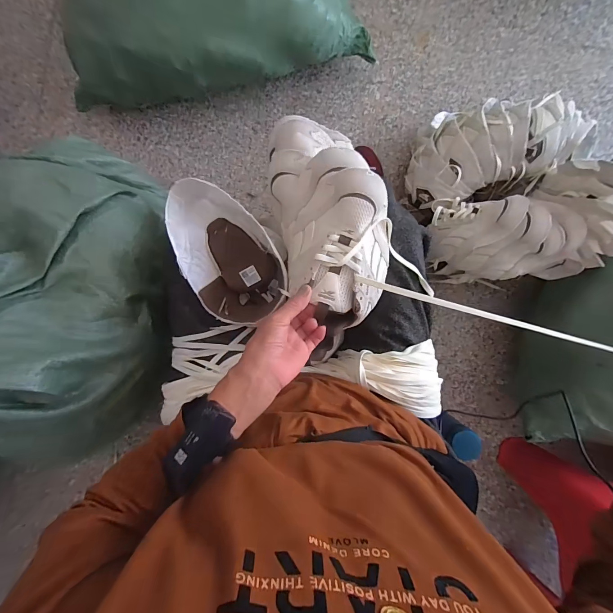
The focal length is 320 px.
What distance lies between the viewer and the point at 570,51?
34.60 inches

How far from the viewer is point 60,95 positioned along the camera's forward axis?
0.91 meters

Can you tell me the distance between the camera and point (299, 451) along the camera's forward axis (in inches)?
12.92

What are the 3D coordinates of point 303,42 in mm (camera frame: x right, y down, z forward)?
(-7, -593, 725)

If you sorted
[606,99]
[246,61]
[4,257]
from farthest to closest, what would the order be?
[606,99] > [246,61] > [4,257]

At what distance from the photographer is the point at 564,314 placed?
2.319 ft

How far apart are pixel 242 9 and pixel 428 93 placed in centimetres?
52.7

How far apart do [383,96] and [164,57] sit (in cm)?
56.5

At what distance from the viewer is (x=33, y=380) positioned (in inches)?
16.16

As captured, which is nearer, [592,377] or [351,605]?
[351,605]

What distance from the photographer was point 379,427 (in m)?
0.40

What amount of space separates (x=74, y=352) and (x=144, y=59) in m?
0.64

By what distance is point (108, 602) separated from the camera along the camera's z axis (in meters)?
0.18

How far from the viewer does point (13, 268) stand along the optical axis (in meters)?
0.49

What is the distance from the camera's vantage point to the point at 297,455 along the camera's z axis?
1.065 feet

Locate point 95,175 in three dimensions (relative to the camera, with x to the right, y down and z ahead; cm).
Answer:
(-37.8, -23.4, 57.8)

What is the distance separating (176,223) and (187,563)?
0.38m

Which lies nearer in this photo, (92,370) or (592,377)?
(92,370)

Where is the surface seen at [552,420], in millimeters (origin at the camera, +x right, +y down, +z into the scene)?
(502, 234, 659)

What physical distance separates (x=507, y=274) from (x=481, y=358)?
0.30 meters

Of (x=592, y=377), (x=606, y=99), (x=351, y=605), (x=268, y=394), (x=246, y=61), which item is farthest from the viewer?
(x=606, y=99)

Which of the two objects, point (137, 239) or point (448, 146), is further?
point (448, 146)

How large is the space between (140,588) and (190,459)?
10.5cm
